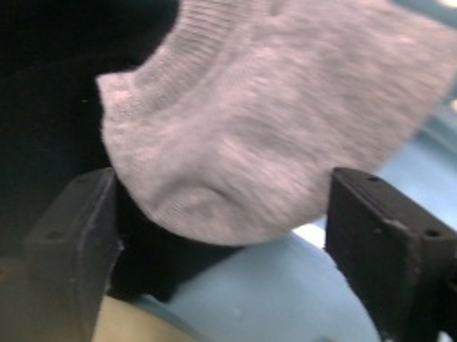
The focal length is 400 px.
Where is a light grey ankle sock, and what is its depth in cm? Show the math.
Location: (275, 110)
Endpoints: (168, 35), (374, 170)
Size in pixels = sqrt((374 - 168)^2 + (170 - 35)^2) = 246 px
Real size ≈ 6.1 cm
Depth = focal length * real size / size in pixels = 400 * 6.1 / 246 = 9.9 cm
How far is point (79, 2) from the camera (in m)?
0.128
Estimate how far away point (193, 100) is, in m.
0.107
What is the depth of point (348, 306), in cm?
13.6
